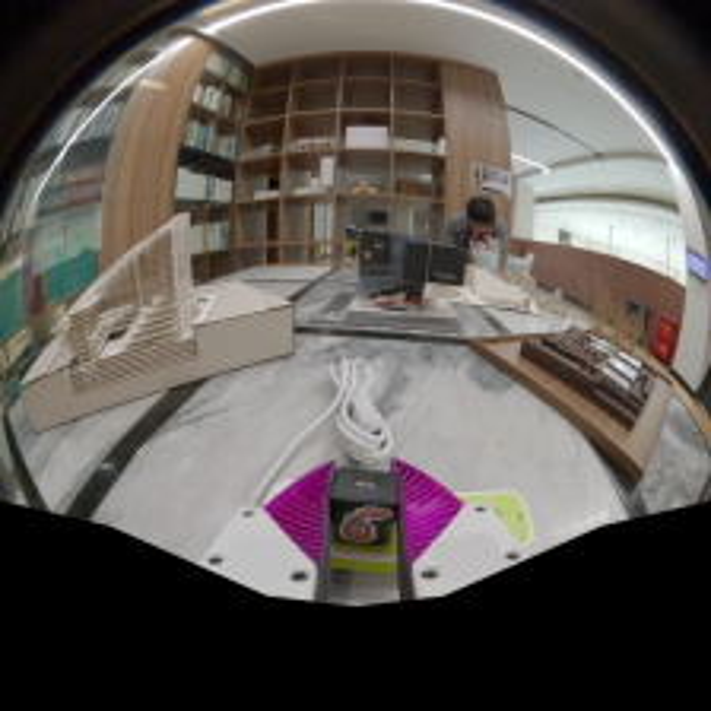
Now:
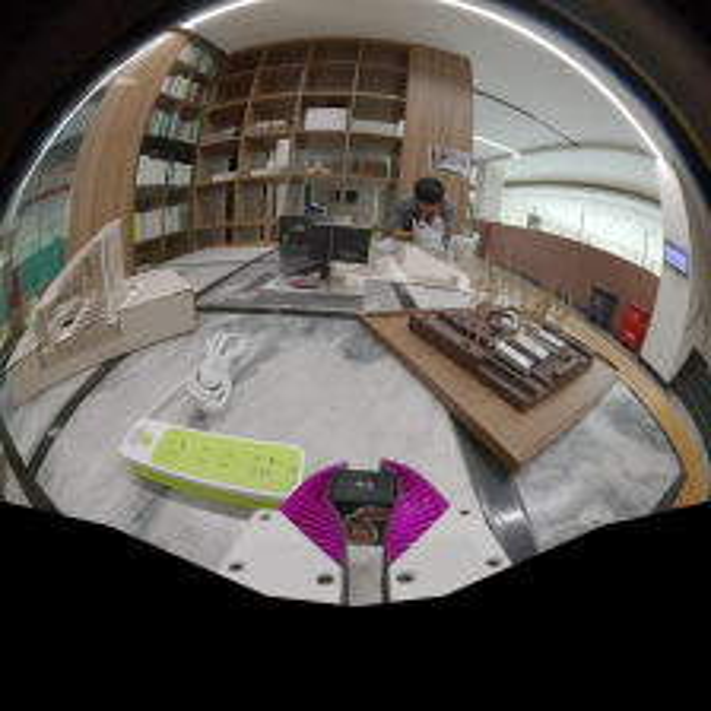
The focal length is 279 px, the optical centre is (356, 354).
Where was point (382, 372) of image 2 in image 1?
[521, 401]
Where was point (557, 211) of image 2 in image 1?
[586, 224]
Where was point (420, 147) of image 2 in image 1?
[463, 166]
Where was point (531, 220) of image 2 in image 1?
[562, 236]
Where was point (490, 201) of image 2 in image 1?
[523, 218]
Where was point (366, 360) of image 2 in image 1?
[500, 389]
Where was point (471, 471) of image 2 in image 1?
[615, 485]
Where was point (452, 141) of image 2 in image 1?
[492, 159]
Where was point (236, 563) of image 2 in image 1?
on the gripper
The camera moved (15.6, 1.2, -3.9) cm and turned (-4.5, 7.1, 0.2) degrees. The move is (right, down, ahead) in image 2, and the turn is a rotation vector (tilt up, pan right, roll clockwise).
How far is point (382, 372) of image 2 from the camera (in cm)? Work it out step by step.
Match in image 1: (521, 401)
Lens distortion: too large to triangulate
Depth ~ 42.1 cm
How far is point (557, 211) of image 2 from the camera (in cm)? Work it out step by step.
Match in image 1: (586, 224)
Lens distortion: too large to triangulate
Depth ~ 464.6 cm
